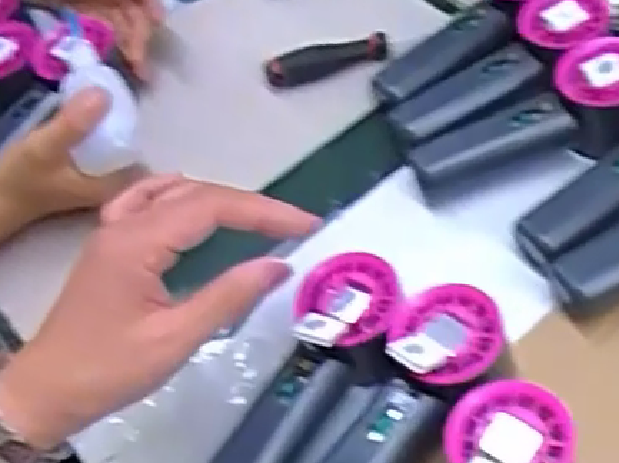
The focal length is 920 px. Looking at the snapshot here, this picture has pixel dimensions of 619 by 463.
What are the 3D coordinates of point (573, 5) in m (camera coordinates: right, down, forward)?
(0.168, -0.144, 0.586)

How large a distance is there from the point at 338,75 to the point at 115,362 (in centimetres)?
32.2

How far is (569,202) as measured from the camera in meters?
0.531

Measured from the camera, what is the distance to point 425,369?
1.429ft

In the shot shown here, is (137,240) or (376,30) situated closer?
(137,240)

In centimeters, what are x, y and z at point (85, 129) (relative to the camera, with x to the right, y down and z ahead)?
(-13.2, -6.0, 56.6)

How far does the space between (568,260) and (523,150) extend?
0.309 ft

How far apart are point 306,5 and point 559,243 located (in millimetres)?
322

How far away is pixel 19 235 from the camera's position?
0.624 m

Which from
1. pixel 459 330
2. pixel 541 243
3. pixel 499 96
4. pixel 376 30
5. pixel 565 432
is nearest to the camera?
pixel 565 432

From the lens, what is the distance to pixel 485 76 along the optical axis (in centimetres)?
60.4

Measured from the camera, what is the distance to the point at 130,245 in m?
0.422

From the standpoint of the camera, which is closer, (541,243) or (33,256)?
(541,243)

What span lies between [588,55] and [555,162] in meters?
0.068

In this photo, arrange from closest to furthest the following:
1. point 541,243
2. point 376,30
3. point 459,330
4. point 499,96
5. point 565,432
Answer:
point 565,432, point 459,330, point 541,243, point 499,96, point 376,30

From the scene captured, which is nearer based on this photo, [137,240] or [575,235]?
[137,240]

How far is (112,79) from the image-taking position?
58.6 cm

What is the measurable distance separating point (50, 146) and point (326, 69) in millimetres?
205

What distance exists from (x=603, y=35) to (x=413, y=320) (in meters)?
0.243

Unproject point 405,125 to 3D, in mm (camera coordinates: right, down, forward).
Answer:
(62, -68, 596)

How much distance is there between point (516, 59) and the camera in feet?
1.962

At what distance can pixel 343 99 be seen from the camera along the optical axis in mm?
666

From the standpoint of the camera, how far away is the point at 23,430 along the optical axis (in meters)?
0.423
